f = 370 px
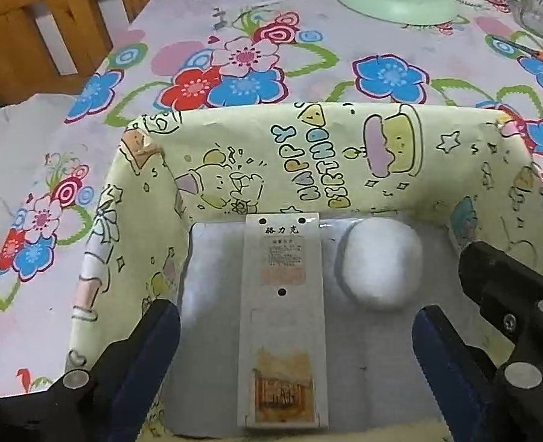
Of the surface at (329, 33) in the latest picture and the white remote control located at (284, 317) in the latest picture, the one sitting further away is the surface at (329, 33) in the latest picture.
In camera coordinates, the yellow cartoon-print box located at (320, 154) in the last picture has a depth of 18 cm.
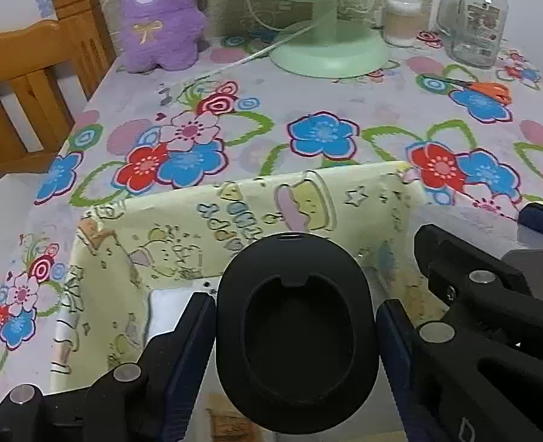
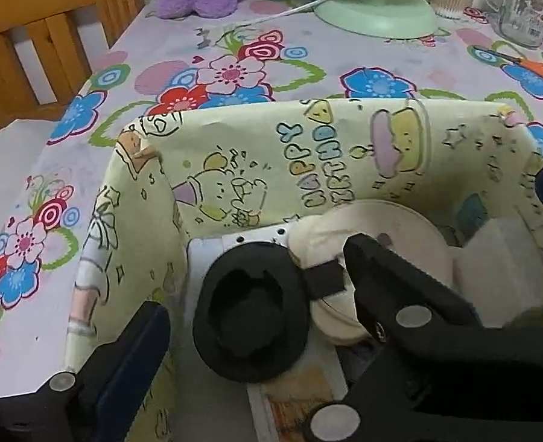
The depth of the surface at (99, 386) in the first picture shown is 7 cm.
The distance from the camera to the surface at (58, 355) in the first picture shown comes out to 21 cm.
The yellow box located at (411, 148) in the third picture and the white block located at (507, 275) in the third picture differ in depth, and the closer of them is the white block.
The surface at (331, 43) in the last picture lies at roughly 39 cm from the camera.
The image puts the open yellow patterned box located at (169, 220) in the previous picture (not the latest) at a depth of 21 cm.
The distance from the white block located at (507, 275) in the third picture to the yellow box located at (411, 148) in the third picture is 8 cm.
